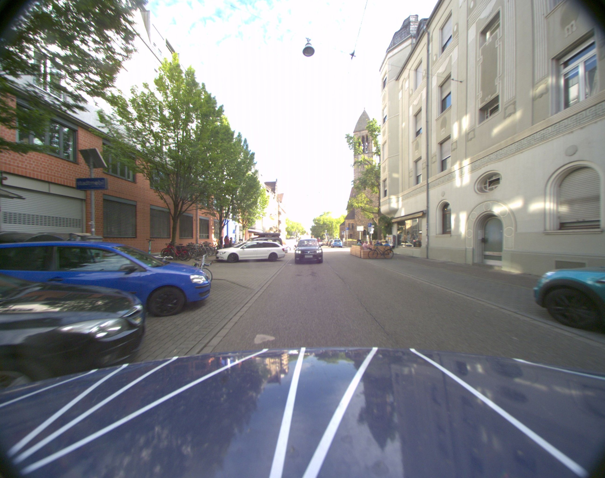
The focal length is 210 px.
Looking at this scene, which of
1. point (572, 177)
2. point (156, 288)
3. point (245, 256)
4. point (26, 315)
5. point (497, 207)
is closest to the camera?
point (26, 315)

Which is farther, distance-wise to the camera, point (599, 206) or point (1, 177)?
point (1, 177)

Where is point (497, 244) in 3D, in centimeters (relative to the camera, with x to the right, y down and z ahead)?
(871, 12, 954)

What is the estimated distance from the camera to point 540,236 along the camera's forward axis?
24.5ft

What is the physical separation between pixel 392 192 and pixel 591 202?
1341cm

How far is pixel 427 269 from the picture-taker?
10.8 m

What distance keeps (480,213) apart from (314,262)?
9.76 m

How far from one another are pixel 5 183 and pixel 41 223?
1.92m

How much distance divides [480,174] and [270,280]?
1095 centimetres

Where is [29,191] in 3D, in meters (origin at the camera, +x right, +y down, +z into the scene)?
(-11.70, -2.12, 9.07)

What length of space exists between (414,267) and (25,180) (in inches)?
721

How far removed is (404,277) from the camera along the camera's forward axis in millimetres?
8711

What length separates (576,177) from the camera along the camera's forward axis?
21.9ft

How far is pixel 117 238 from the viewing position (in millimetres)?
13243

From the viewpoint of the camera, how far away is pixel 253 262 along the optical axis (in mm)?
14976

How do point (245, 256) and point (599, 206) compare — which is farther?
point (245, 256)

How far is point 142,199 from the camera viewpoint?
15.1 meters

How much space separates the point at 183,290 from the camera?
424cm

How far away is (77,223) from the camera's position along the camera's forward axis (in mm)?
11266

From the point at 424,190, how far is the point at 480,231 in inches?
219

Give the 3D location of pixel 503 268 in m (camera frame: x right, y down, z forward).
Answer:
(8.31, 1.14, 8.81)

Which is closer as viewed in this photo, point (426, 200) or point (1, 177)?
point (1, 177)

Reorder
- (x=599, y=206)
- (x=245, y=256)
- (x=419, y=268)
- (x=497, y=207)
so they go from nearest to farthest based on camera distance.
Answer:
(x=599, y=206), (x=497, y=207), (x=419, y=268), (x=245, y=256)
